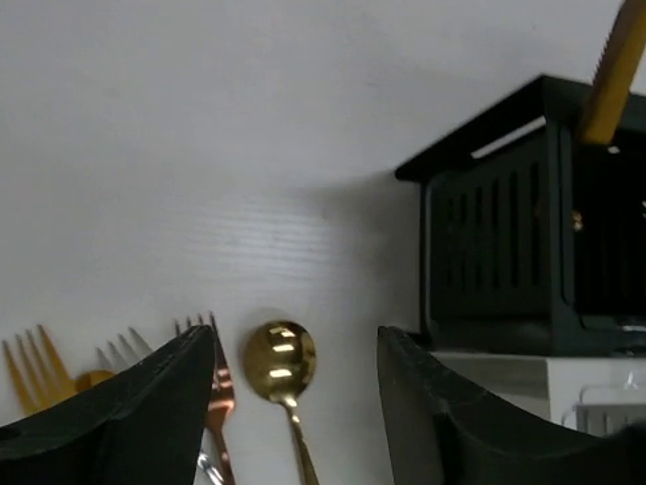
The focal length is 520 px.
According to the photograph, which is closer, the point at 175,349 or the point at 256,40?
the point at 175,349

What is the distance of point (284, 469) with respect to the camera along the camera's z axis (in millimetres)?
273

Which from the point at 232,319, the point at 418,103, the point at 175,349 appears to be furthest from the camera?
the point at 418,103

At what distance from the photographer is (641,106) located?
0.214 m

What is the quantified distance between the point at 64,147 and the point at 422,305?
0.213 metres

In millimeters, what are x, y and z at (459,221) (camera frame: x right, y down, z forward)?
(70, -11, 269)

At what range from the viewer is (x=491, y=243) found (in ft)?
0.785

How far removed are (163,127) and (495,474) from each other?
0.266m

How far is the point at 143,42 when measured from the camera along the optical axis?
0.938 feet

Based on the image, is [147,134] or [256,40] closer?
[147,134]

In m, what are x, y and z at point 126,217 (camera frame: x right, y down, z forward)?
(-0.102, -0.013, 0.269)

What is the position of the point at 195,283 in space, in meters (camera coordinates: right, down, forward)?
(-0.067, 0.022, 0.274)

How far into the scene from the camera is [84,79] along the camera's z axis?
0.273 metres

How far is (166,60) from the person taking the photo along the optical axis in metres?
0.288

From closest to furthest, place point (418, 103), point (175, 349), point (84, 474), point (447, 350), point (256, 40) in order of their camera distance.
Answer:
point (84, 474)
point (175, 349)
point (447, 350)
point (256, 40)
point (418, 103)

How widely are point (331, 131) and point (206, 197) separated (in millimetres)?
84

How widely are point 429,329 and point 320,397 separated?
7.1 centimetres

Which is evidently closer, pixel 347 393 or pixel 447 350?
pixel 447 350

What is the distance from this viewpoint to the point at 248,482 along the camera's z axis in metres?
0.266

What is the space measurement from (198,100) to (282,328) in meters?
0.132

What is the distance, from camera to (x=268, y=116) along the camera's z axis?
0.990 feet

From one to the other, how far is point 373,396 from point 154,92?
20.6cm

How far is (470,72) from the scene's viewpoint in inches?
13.79
